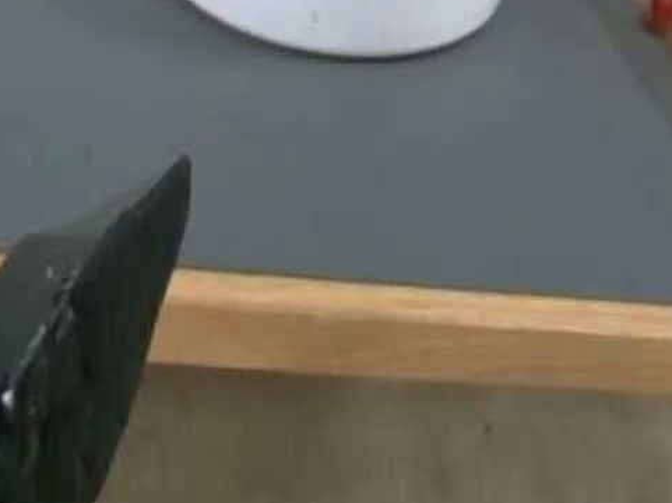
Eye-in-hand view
What's the camera depth reading for the spot at pixel (14, 292)? Reply in plain English. Answer: I'd say 9.1 centimeters.
Depth estimate for the spot at pixel (330, 343), please. Reply in plain English. Answer: Roughly 23.8 centimeters from the viewpoint.
Find the distance between the spot at pixel (232, 57) and the camera. Reply in plain English. Answer: Its depth is about 31.7 centimeters.
What's the distance from my viewpoint to the spot at pixel (514, 253)? Reply in plain English. Answer: I'd estimate 25.3 centimeters.
The spot at pixel (612, 169) to the spot at pixel (537, 404), how far? Reply in plain English. Answer: It comes to 102.5 centimeters.
